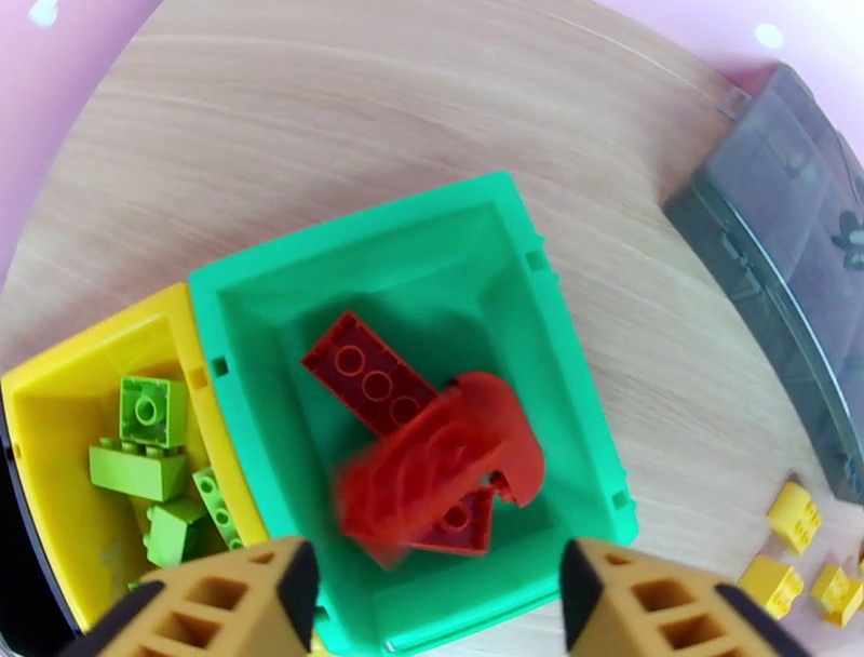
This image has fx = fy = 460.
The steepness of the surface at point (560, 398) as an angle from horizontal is 85 deg.
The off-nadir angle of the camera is 9 deg.
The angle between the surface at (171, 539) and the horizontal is 1 deg.
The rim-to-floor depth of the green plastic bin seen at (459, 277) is 7.7 centimeters.
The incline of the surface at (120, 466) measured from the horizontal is 1 deg.
